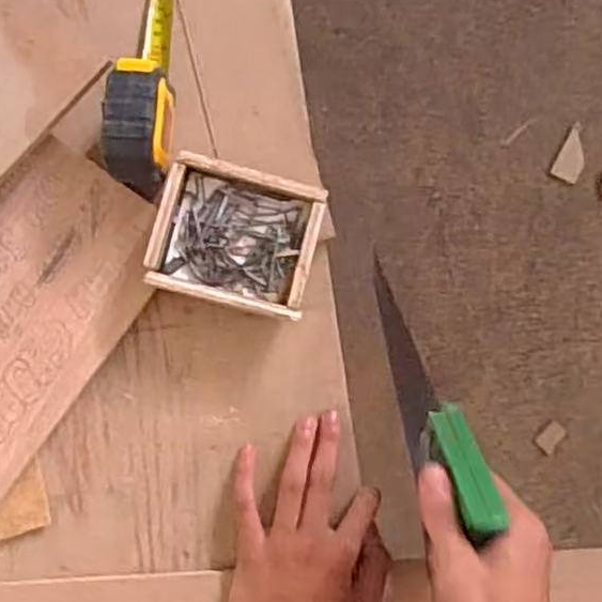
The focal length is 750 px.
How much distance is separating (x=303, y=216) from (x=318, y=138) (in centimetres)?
84.1

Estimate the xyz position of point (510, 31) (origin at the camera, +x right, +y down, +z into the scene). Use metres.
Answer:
(0.372, -0.482, 1.354)

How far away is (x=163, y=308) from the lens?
55.2 centimetres

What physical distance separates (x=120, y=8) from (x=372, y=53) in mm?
869

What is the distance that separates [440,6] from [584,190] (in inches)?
16.39

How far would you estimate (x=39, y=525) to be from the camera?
53.6 cm

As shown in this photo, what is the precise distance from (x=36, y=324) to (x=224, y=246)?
0.148 m

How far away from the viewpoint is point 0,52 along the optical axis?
496mm

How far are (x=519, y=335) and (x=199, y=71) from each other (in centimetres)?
91.1

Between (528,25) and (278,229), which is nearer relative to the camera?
(278,229)

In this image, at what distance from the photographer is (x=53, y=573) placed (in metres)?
0.540

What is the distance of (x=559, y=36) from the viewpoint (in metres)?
1.341

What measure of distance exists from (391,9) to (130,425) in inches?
41.42

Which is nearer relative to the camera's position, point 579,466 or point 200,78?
point 200,78

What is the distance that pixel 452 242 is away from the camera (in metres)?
1.317

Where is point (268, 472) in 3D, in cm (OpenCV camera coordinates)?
(-2.4, 12.4, 54.8)

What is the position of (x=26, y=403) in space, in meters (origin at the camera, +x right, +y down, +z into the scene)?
(-0.198, 0.074, 0.530)

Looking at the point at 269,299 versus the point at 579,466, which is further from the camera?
the point at 579,466

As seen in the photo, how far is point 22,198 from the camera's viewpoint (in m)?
0.540

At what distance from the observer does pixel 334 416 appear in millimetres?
548

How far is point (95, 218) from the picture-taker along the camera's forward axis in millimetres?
537
